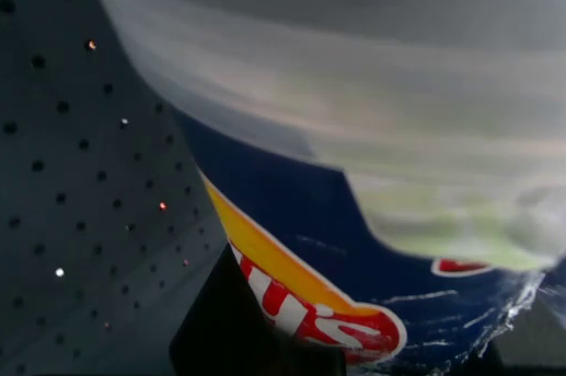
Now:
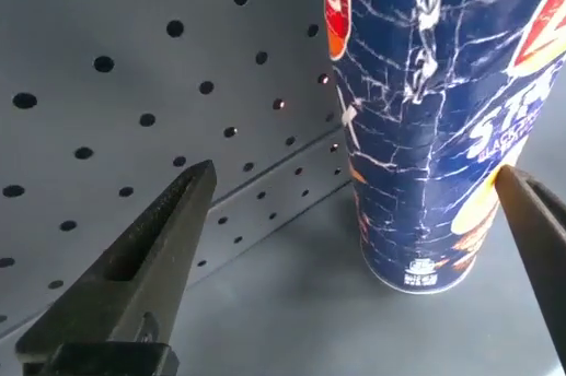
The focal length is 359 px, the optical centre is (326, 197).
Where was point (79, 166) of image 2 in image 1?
[34, 259]
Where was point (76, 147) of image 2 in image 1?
[35, 246]
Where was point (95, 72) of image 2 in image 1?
[55, 203]
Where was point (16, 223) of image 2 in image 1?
out of view
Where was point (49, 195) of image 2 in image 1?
[11, 280]
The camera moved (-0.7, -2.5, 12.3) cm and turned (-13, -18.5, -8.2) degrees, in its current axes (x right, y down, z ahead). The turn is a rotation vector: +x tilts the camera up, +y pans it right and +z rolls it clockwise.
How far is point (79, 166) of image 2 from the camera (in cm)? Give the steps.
In image 1: (34, 259)
Lens distortion: small
Corrected for the turn = (34, 259) rotated by (13, 18.5, 8.2) degrees = (192, 145)
Shift in x = 192 - 79 = 113 px
Pixels from centre = 192 - 326 = -134 px
Depth = (focal length × move right - pixels from centre × move ahead) / shift = (359 × (-0.7) - (-134) × 12.3) / 113 = (-251.3 - (-1648.2)) / 113 = 1396.9 / 113 = 12.4 cm
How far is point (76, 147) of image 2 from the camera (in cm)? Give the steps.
In image 1: (35, 246)
Lens distortion: small
Corrected for the turn = (35, 246) rotated by (13, 18.5, 8.2) degrees = (193, 135)
Shift in x = 193 - 76 = 117 px
Pixels from centre = 193 - 326 = -133 px
Depth = (focal length × move right - pixels from centre × move ahead) / shift = (359 × (-0.7) - (-133) × 12.3) / 117 = (-251.3 - (-1635.9)) / 117 = 1384.6 / 117 = 11.8 cm
